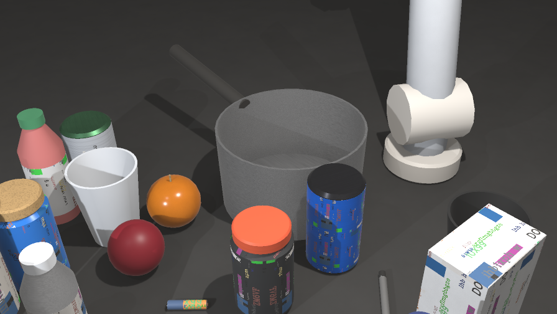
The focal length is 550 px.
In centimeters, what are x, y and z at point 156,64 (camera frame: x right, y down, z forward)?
(-25.3, -19.1, 114.4)

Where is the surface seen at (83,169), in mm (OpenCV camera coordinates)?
(-246, 16, 698)

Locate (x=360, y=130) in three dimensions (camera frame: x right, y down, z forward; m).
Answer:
(0.111, -0.036, 0.752)

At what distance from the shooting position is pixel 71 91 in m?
1.053

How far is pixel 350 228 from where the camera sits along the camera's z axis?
62.3 centimetres

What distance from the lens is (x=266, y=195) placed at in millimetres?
675

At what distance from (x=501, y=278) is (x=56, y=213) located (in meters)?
0.553

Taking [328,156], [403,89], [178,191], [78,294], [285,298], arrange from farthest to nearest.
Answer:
[328,156], [403,89], [178,191], [285,298], [78,294]

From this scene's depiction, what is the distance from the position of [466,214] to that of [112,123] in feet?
1.985

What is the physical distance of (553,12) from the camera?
1350 mm

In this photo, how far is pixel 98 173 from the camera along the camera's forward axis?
71.5 centimetres

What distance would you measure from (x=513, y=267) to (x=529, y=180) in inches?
14.97

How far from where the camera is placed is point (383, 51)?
1.181 metres

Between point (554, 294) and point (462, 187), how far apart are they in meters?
0.206

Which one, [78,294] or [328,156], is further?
[328,156]

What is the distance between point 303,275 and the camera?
2.179 feet

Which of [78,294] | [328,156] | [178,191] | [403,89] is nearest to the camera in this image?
[78,294]

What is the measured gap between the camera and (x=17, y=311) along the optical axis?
61.6 centimetres

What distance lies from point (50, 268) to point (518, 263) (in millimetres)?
418

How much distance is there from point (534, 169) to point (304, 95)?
36.5 centimetres

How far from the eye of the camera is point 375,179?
816 mm

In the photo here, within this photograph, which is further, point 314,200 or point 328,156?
point 328,156

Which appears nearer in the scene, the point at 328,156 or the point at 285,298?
the point at 285,298
